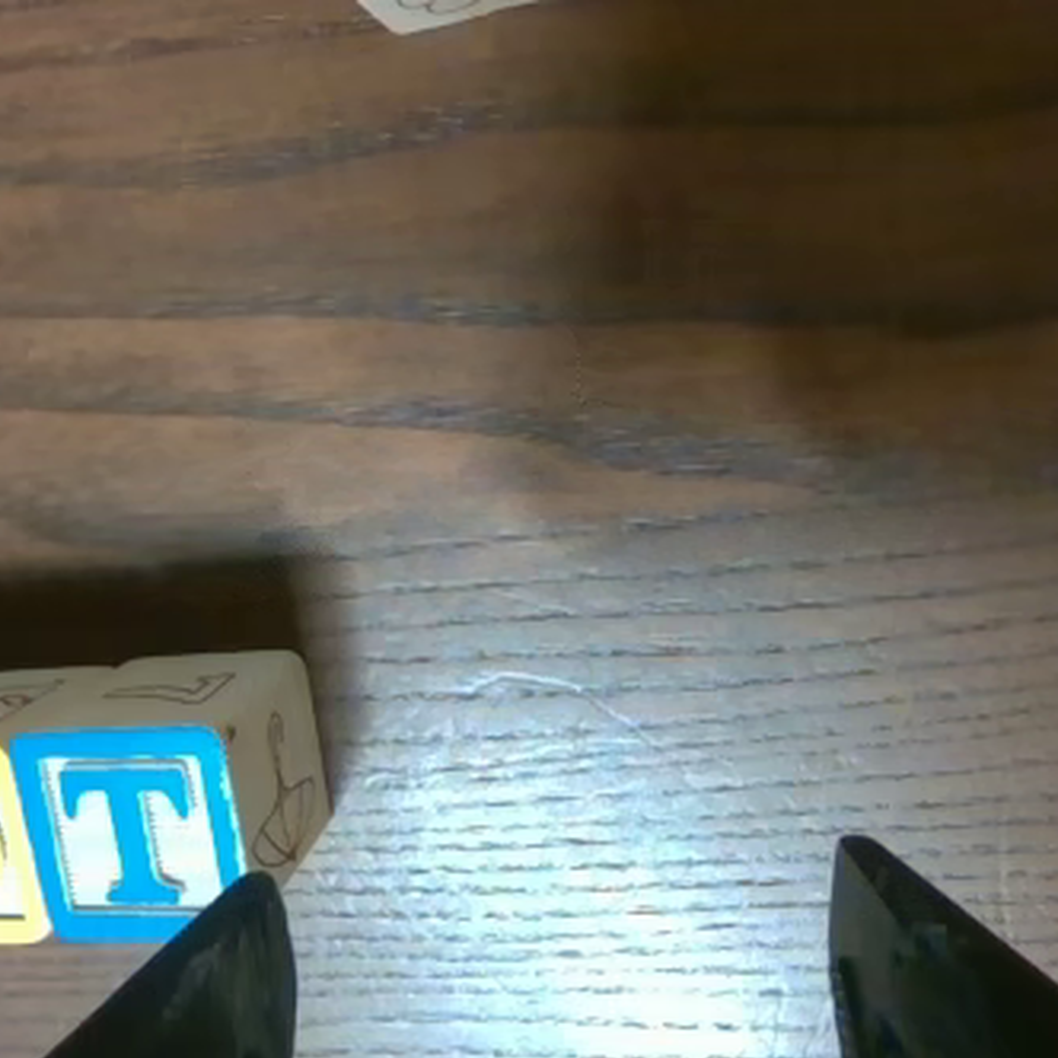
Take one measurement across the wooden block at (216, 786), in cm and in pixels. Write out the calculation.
Actual size ≈ 4.0 cm
Endpoints: (29, 824), (319, 766)
Size in pixels = √((319 − 29)² + (824 − 766)²) = 296 px
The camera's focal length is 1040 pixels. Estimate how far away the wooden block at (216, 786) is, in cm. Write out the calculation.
Distance from the camera = focal length × actual size ÷ size in pixels = 1040 × 4.0 ÷ 296 = 14.1 cm
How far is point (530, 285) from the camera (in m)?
0.139
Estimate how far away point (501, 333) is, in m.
0.141
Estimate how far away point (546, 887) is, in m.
0.159
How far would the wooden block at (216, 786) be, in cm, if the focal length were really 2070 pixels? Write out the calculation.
Distance from the camera = focal length × actual size ÷ size in pixels = 2070 × 4.0 ÷ 296 = 28.0 cm
